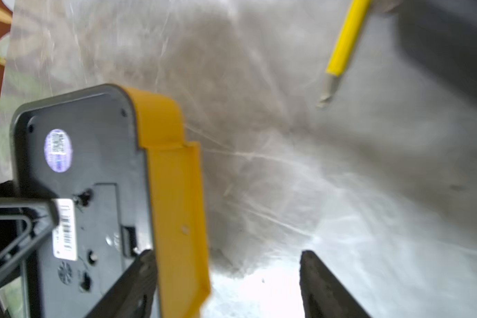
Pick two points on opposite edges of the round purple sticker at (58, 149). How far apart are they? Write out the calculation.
Physical size ≈ 2.4 cm
Edge pixels: (58, 129), (58, 172)
Size in the image = 172 − 129 = 43 px
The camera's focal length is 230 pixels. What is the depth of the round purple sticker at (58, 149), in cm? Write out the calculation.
Distance = focal length × physical size ÷ size in the image = 230 × 2.4 ÷ 43 = 12.8 cm
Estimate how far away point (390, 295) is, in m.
0.123
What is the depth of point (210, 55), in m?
0.194
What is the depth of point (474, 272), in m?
0.107
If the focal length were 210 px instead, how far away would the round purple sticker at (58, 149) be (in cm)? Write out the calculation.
Distance = focal length × physical size ÷ size in the image = 210 × 2.4 ÷ 43 = 11.7 cm
